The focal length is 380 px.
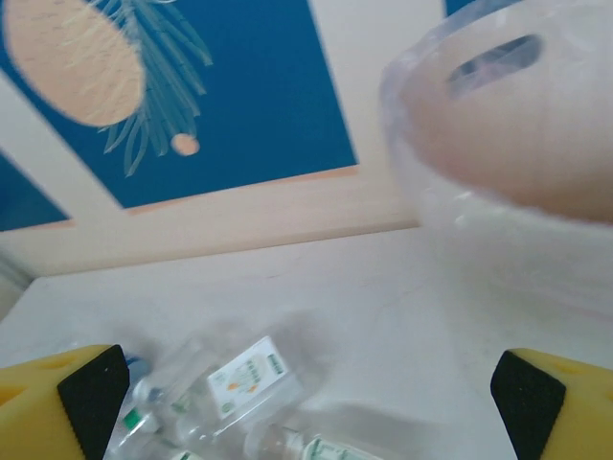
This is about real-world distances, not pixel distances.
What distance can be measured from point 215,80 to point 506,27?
0.307 metres

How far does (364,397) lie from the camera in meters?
0.415

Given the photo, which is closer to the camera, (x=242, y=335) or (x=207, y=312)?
(x=242, y=335)

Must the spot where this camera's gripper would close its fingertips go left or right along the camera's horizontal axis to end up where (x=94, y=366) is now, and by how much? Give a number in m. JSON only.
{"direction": "left", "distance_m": 0.047}

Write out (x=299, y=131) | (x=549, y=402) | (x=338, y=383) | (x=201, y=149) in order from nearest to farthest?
(x=549, y=402) → (x=338, y=383) → (x=299, y=131) → (x=201, y=149)

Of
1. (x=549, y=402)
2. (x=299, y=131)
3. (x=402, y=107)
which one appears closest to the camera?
(x=549, y=402)

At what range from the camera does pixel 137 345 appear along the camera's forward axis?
0.587 m

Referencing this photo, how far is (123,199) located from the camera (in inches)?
24.66

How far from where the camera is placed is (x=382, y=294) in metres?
0.500

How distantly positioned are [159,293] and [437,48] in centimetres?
57.3

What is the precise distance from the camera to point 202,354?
517 millimetres

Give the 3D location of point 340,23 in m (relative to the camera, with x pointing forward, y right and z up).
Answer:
(0.381, 0.037, 0.210)

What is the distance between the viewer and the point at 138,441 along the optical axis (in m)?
0.422

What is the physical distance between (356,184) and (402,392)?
0.890ft

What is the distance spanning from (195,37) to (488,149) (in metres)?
0.329

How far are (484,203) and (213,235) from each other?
1.807 feet

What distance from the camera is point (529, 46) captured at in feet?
0.978

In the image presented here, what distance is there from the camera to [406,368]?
0.422m

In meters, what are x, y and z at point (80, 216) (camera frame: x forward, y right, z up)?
(0.676, -0.405, 0.025)

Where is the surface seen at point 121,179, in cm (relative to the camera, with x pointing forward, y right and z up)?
(59.4, -29.1, 8.0)

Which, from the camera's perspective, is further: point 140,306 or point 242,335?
point 140,306

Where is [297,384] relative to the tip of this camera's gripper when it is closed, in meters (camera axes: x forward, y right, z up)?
(0.341, -0.010, -0.146)

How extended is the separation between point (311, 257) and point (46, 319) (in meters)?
0.537

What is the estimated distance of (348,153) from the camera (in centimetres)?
49.4

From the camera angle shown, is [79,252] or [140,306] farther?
[79,252]

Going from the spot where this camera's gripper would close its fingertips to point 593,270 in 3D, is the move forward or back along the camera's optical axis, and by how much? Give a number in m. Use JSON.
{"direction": "forward", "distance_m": 0.033}

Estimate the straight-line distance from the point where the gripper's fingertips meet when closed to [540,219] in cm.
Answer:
10.6
